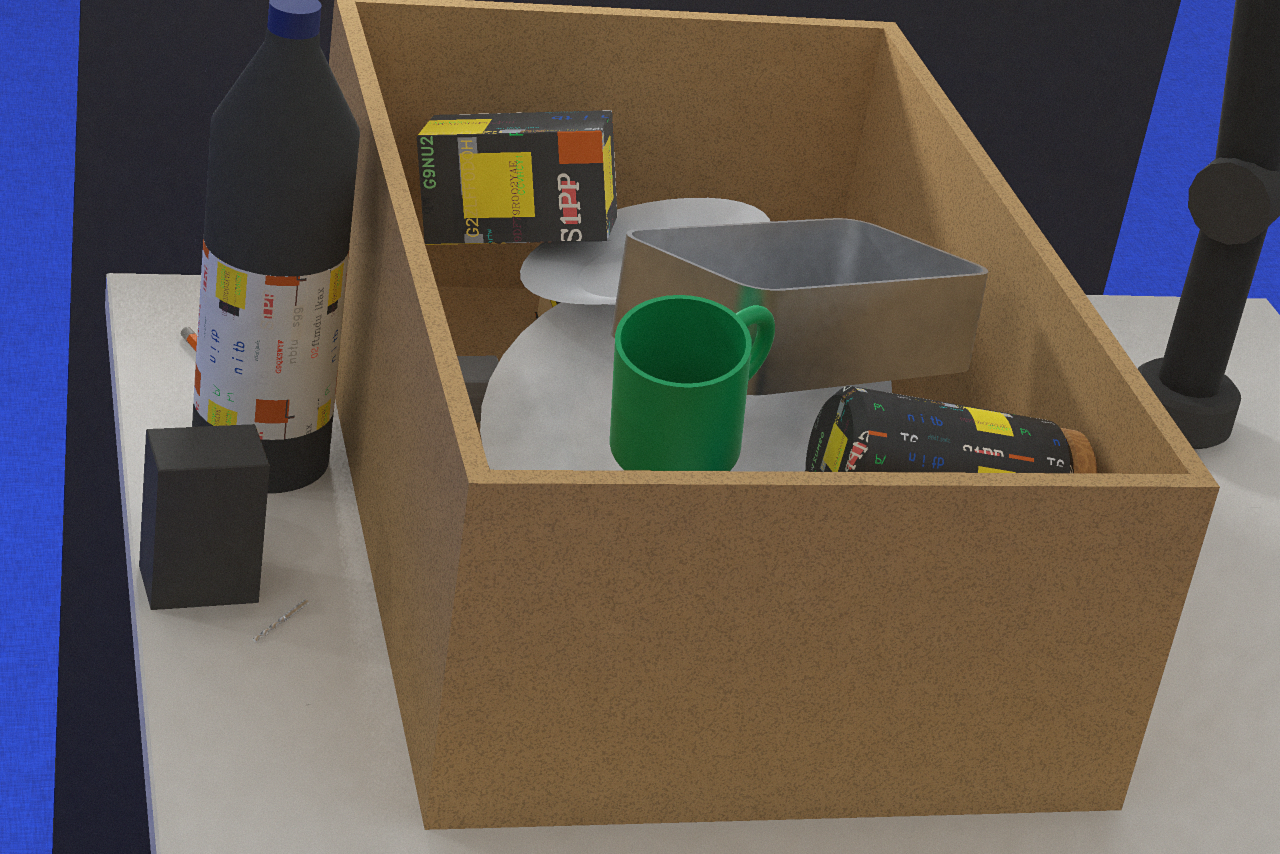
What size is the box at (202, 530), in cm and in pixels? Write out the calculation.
Real span: about 10.7 cm
Endpoints: (199, 606), (208, 426)
Span in the image = sqrt((208 - 199)^2 + (606 - 426)^2) = 180 px
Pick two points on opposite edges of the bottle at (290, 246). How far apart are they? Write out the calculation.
Real span: about 8.7 cm
Endpoints: (203, 241), (348, 250)
Span in the image = sqrt((348 - 203)^2 + (250 - 241)^2) = 145 px
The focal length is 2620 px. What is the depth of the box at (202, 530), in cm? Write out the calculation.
Distance from the camera = focal length * real span / span in the image = 2620 * 10.7 / 180 = 155.7 cm
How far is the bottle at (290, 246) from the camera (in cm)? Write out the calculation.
Distance from the camera = focal length * real span / span in the image = 2620 * 8.7 / 145 = 157.2 cm
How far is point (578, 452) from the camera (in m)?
1.657
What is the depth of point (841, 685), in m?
1.396
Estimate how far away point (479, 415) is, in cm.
173.8
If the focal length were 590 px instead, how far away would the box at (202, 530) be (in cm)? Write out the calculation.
Distance from the camera = focal length * real span / span in the image = 590 * 10.7 / 180 = 35.1 cm
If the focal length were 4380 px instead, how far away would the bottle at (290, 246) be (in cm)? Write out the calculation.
Distance from the camera = focal length * real span / span in the image = 4380 * 8.7 / 145 = 262.8 cm
